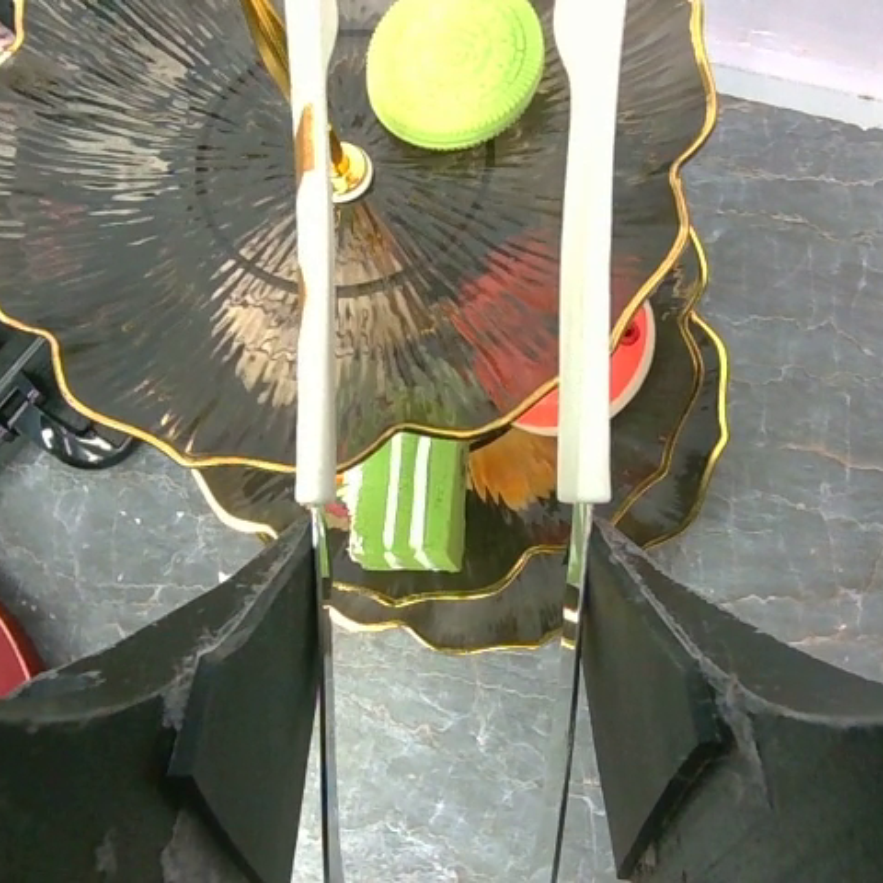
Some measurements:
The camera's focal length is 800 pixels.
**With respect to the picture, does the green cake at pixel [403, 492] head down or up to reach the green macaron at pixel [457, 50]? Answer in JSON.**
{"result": "up"}

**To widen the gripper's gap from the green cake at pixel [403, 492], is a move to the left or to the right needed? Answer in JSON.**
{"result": "right"}

